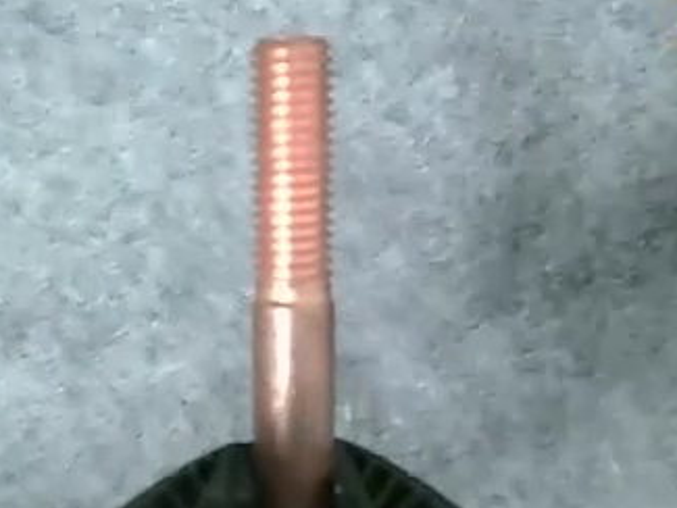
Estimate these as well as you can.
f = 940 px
Say the depth of the bolt at (294, 227). Use cm.

12.1

Let me know the depth of the spot at pixel (461, 454). Use cm.

22.1

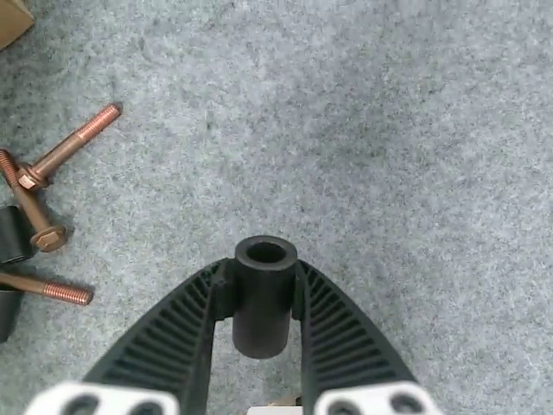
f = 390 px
Say the depth of the spot at pixel (63, 81). Use cm.

26.2

Let me know the depth of the upright black sleeve at (263, 298). Use cm.

11.8

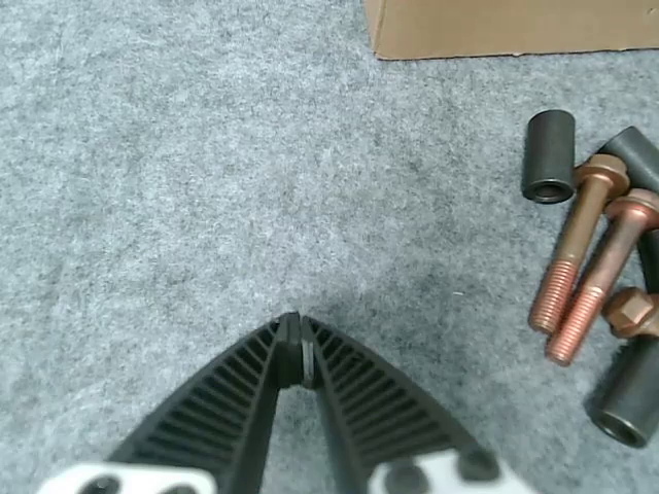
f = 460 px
Say the depth of the spot at pixel (434, 319). Use cm.

17.1

Let me know the depth of the sleeve at (548, 154). Use cm.

18.1

